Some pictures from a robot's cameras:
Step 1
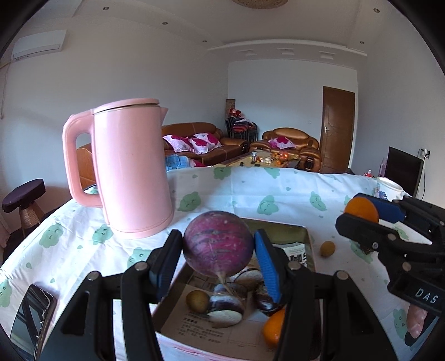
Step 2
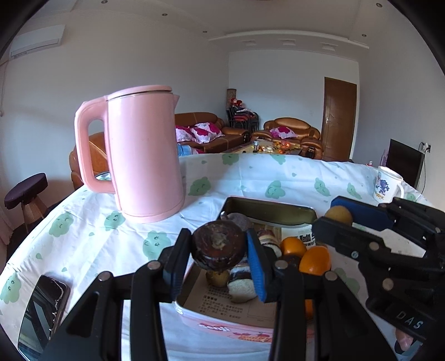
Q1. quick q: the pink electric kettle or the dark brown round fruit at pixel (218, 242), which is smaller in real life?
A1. dark brown round fruit

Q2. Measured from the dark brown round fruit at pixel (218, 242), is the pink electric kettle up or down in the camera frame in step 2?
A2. up

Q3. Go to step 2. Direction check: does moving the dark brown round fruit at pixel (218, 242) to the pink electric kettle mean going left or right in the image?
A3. left

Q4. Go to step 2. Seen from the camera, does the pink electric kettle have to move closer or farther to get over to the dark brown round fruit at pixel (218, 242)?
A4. closer

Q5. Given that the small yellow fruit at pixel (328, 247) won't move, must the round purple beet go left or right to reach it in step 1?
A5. right

